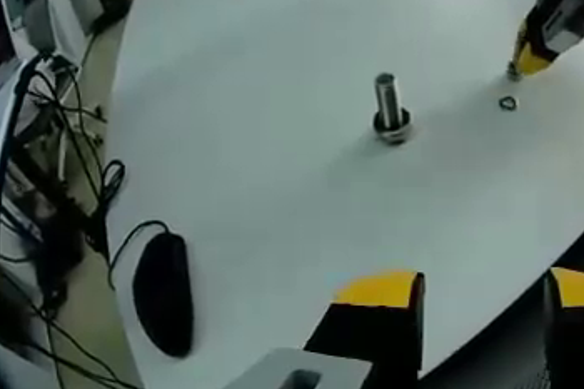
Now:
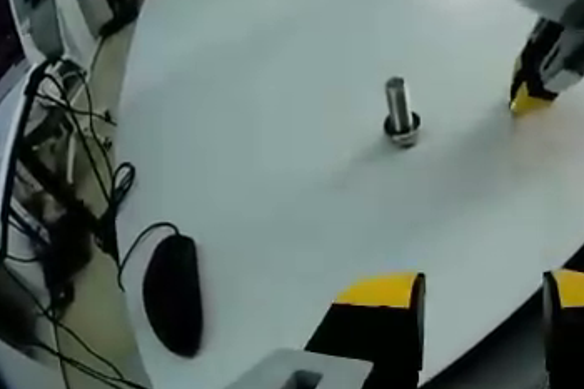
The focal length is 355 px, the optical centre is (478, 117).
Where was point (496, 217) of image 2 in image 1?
[490, 212]
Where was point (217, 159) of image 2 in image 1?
[208, 155]
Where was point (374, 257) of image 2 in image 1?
[367, 253]
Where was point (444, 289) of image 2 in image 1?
[442, 281]
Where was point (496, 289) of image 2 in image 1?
[490, 285]
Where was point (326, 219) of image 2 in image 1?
[318, 215]
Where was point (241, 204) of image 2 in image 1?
[232, 200]
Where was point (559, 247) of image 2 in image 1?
[554, 242]
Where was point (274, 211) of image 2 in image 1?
[265, 207]
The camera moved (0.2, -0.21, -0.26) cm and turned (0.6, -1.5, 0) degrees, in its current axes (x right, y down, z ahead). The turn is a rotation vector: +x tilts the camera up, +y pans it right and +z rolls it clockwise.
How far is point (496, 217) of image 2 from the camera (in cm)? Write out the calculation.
In image 1: (490, 212)
Lens distortion: small
Without the rotation = (490, 212) rotated by (-0.6, 1.5, 0) degrees = (499, 216)
Parallax in x = 499 - 496 = 3 px, too small to triangulate
Depth ≈ 28.5 cm
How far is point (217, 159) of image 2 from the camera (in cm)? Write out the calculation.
In image 1: (208, 155)
Lens distortion: too large to triangulate
Depth ≈ 30.2 cm
